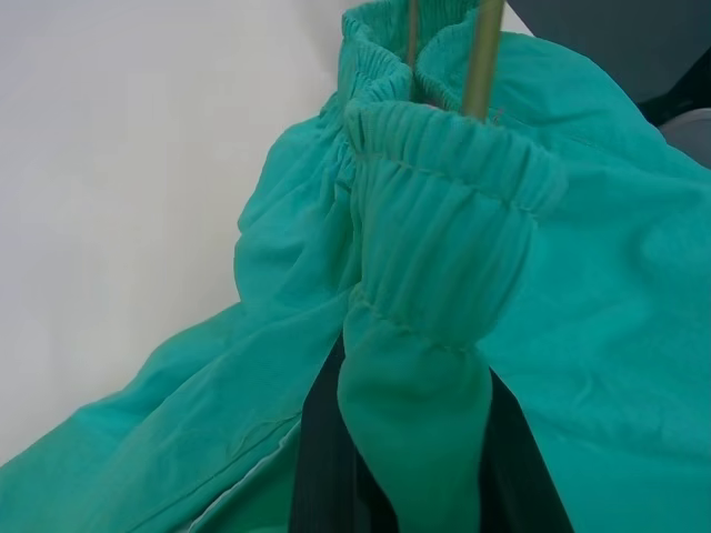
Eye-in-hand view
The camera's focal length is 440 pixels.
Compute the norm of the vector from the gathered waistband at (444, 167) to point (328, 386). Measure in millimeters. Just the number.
34
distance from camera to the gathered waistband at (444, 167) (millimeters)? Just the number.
58
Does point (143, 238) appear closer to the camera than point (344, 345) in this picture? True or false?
false
